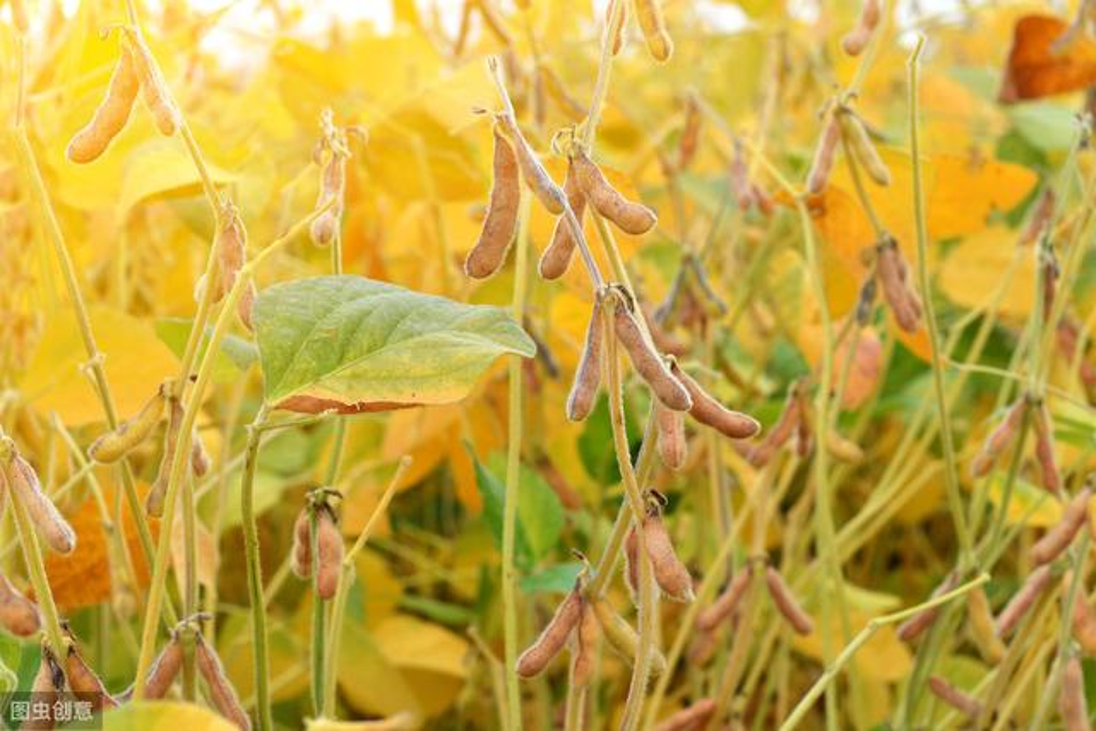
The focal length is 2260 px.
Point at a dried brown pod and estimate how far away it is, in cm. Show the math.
Position in the image: (497, 213)
Edge pixels: (485, 276), (509, 142)
Size in pixels = √((509 - 485)² + (276 - 142)²) = 136 px
Actual size ≈ 4.3 cm
Distance from the camera = focal length × actual size / size in pixels = 2260 × 4.3 / 136 = 71.5 cm
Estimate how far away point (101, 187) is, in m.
1.009
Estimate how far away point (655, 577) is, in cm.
69.8
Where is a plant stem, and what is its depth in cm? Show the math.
Position in the image: (929, 314)
Edge pixels: (918, 36), (964, 550)
Size in pixels = √((964 - 918)² + (550 - 36)²) = 516 px
Actual size ≈ 20.7 cm
Distance from the camera = focal length × actual size / size in pixels = 2260 × 20.7 / 516 = 90.7 cm
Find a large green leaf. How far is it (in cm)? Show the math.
Position in the image: (375, 344)
Edge pixels: (259, 344), (533, 348)
Size in pixels = √((533 - 259)² + (348 - 344)²) = 274 px
Actual size ≈ 8.8 cm
Distance from the camera = focal length × actual size / size in pixels = 2260 × 8.8 / 274 = 72.6 cm
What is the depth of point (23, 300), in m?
1.040
